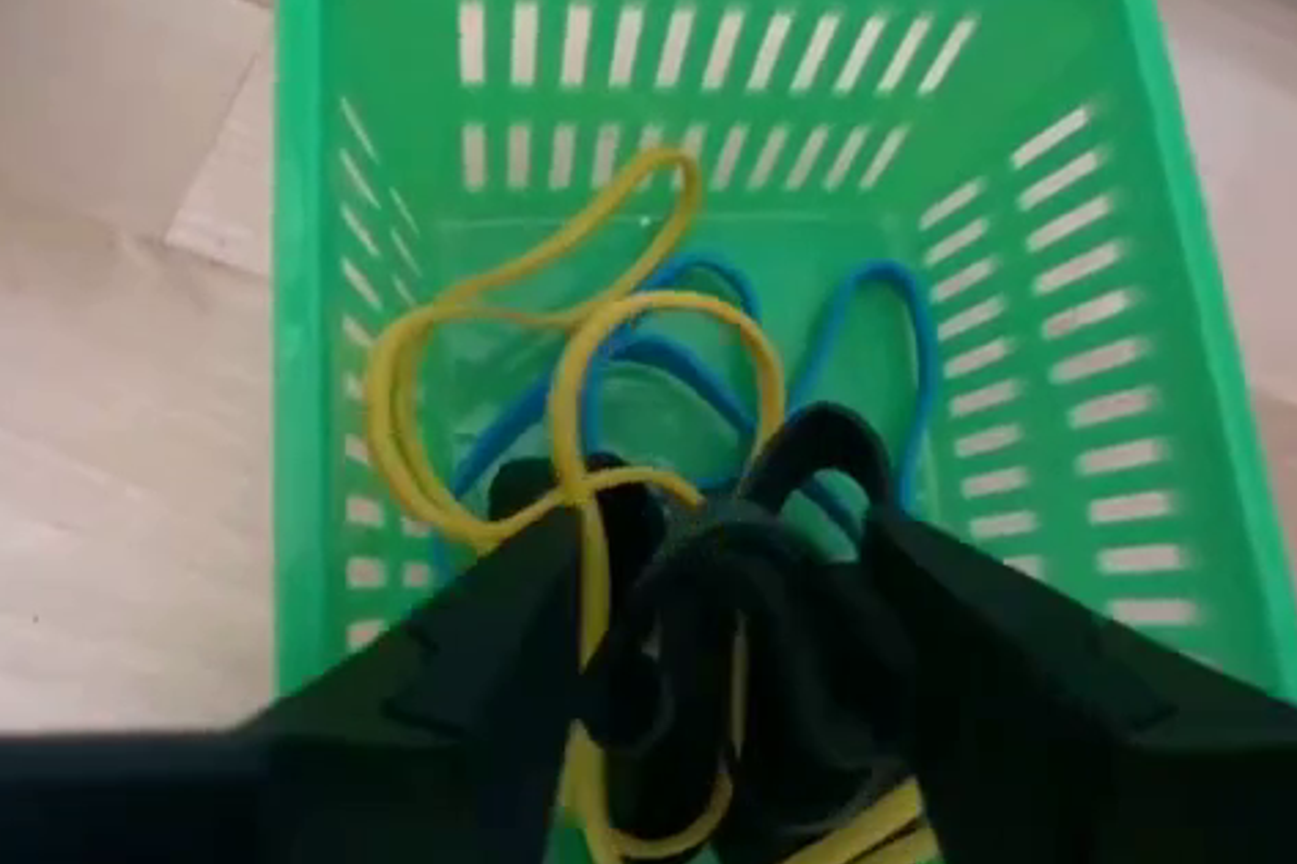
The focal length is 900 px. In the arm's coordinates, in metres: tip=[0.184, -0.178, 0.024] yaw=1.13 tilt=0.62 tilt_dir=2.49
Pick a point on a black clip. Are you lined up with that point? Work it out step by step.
Black clip: pixel (804, 467)
Spot straight below the gripper: (732, 549)
Gap right in the picture ~ 0.015 m
Gap up in the picture ~ 0.014 m
Picture right, in the arm's axes = (cos(yaw), sin(yaw)) = (cos(1.13), sin(1.13)) = (0.427, 0.904)
Picture up, in the arm's axes = (-sin(yaw), cos(yaw)) = (-0.904, 0.427)
Move = gap right * picture right + gap up * picture up = 0.015 * (0.427, 0.904) + 0.014 * (-0.904, 0.427) = (-0.006, 0.020) m
Target = tip + move = (0.184, -0.178) + (-0.006, 0.020) = (0.178, -0.158) m
Distance to move = sqrt((-0.006)**2 + 0.020**2) = 0.021 m
Lined up (within 0.02 m)? 0.021 >= 0.02, so no
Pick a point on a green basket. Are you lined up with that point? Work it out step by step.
Green basket: pixel (738, 319)
Spot straight below the gripper: (732, 549)
Gap right in the picture ~ 0.007 m
Gap up in the picture ~ 0.037 m
Picture right, in the arm's axes = (cos(yaw), sin(yaw)) = (cos(1.13), sin(1.13)) = (0.427, 0.904)
Picture up, in the arm's axes = (-sin(yaw), cos(yaw)) = (-0.904, 0.427)
Move = gap right * picture right + gap up * picture up = 0.007 * (0.427, 0.904) + 0.037 * (-0.904, 0.427) = (-0.030, 0.022) m
Target = tip + move = (0.184, -0.178) + (-0.030, 0.022) = (0.154, -0.156) m
Distance to move = sqrt((-0.030)**2 + 0.022**2) = 0.037 m
Lined up (within 0.02 m)? 0.037 >= 0.02, so no
